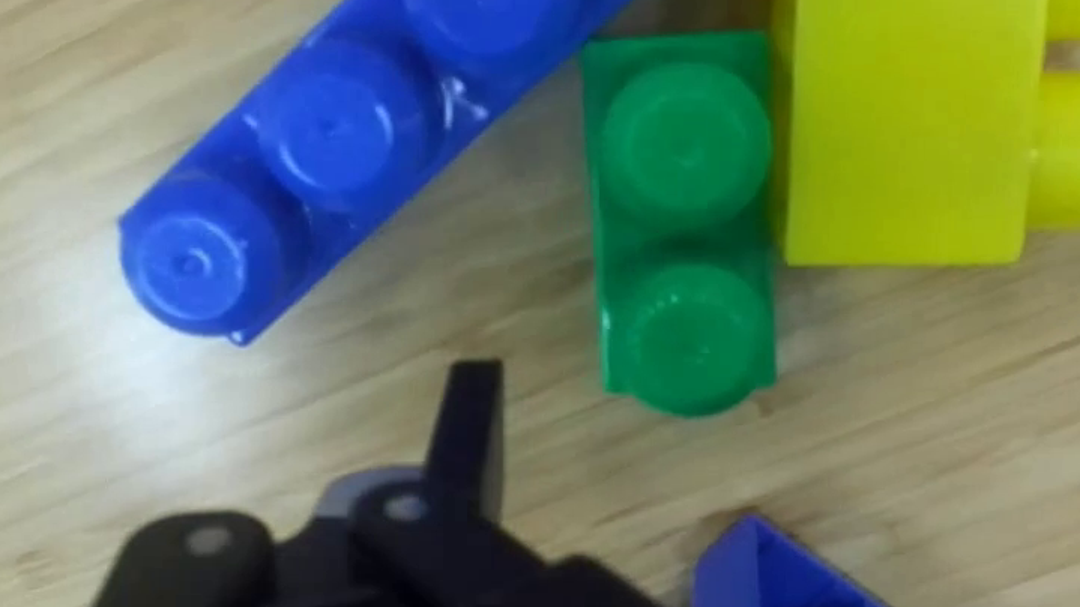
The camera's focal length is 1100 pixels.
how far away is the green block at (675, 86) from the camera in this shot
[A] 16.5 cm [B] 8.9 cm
A
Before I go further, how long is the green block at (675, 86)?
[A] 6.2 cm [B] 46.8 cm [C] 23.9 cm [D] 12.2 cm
A
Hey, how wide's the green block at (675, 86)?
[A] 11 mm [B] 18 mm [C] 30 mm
C
